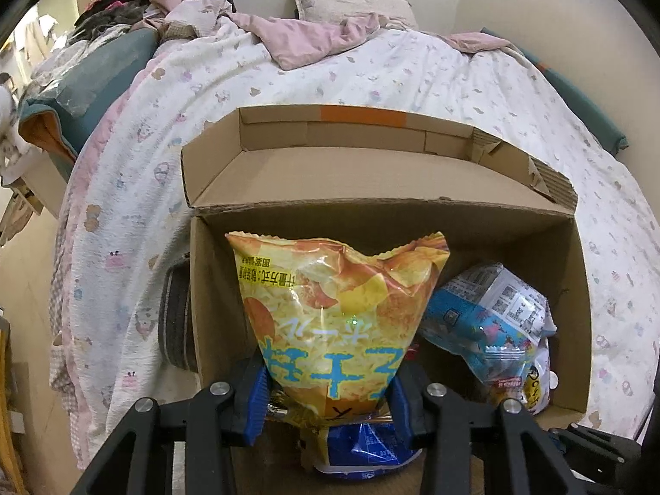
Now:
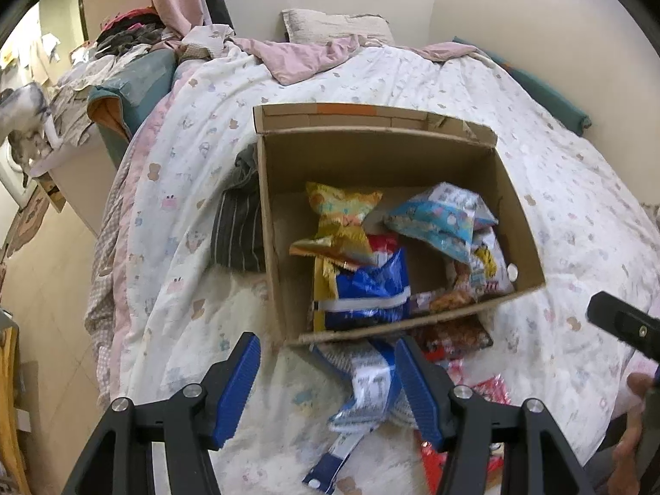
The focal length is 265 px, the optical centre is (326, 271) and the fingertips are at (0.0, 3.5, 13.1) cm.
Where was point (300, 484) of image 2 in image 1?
out of view
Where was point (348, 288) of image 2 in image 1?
[345, 454]
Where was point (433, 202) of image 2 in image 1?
[486, 311]
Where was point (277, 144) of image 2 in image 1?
[227, 222]
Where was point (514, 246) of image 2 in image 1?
[565, 354]
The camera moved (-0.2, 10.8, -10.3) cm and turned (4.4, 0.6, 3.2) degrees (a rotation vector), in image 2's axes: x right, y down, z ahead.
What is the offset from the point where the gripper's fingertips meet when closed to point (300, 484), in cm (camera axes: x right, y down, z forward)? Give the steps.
Match in image 1: out of view, so can't triangulate
Depth ≈ 18.0 cm
Right of the camera ≈ -2.4 cm
Down from the camera ≈ 19.1 cm
From the fingertips = (right, down, depth) - fingertips = (-2.4, 19.1, 18.0) - (0.0, 3.5, 13.1) = (-2.4, 15.6, 4.9) cm
Would closing now pinch that exact spot? no
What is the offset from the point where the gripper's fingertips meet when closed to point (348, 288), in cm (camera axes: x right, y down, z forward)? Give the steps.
Match in image 1: (345, 454)
Lens distortion: too large to triangulate
Depth ≈ 23.2 cm
Right of the camera = (x - centre x) × depth / focal length = (348 - 326) × 23.2 / 265 = 1.9 cm
Down from the camera = (y - centre y) × depth / focal length = (288 - 271) × 23.2 / 265 = 1.5 cm
From the fingertips = (right, down, depth) - fingertips = (1.9, 1.5, 23.2) - (0.0, 3.5, 13.1) = (1.9, -2.0, 10.1) cm
Would closing now pinch that exact spot? no
